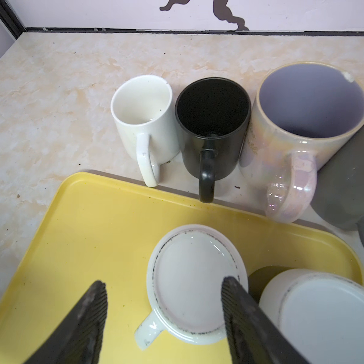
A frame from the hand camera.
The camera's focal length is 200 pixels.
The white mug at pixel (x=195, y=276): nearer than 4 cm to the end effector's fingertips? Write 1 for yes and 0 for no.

0

